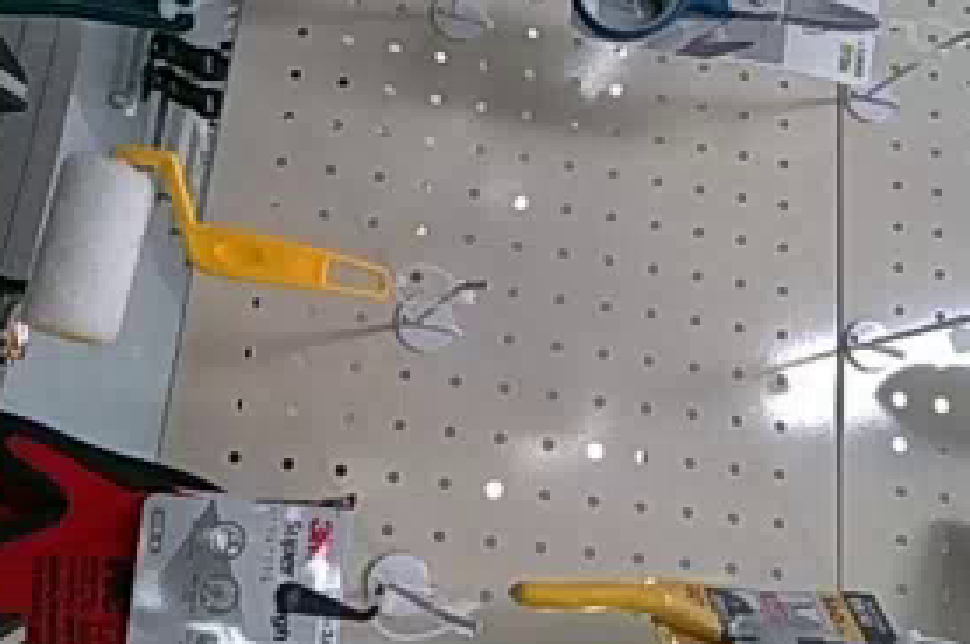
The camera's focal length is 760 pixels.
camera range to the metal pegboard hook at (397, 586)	0.401 m
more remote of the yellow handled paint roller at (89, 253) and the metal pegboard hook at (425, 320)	The metal pegboard hook
